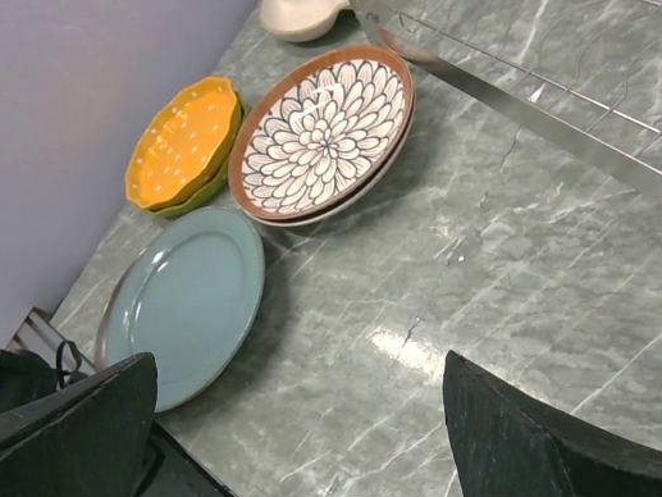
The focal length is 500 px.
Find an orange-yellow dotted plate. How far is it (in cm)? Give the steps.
Location: (186, 141)
Edge pixels: (141, 206), (230, 81)
Span in the image = √((230 − 141)² + (206 − 81)²) = 153 px
True span ≈ 19.0 cm
Depth = focal length × true span / span in the image = 500 × 19.0 / 153 = 62.1 cm
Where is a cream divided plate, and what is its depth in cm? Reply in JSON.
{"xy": [328, 124], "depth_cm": 52.3}
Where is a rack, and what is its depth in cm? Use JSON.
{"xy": [610, 77], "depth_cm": 39.7}
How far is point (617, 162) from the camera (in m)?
0.297
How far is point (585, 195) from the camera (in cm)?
36.6
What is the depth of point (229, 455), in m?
0.437
